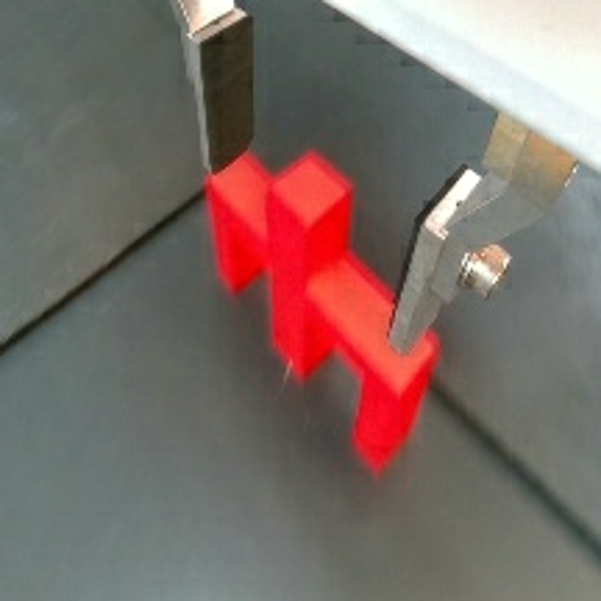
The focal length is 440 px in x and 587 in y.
Question: Estimate the camera's range to the point at (441,580).
(1) 15.5 centimetres (2) 22.3 centimetres (3) 7.4 centimetres (4) 10.7 centimetres
Answer: 2

Question: Estimate the camera's range to the point at (538,449).
(1) 24.2 centimetres (2) 9.7 centimetres (3) 6.2 centimetres (4) 15.3 centimetres
Answer: 1

Question: Estimate the camera's range to the point at (249,552).
(1) 33.8 centimetres (2) 22.7 centimetres
Answer: 2

Question: Estimate the camera's range to the point at (279,402).
(1) 44.9 centimetres (2) 27.2 centimetres
Answer: 2

Question: Estimate the camera's range to the point at (123,463).
(1) 42.3 centimetres (2) 24.9 centimetres (3) 72.0 centimetres
Answer: 2

Question: Estimate the camera's range to the point at (232,218).
(1) 6.2 centimetres (2) 26.5 centimetres (3) 3.0 centimetres (4) 12.8 centimetres
Answer: 2

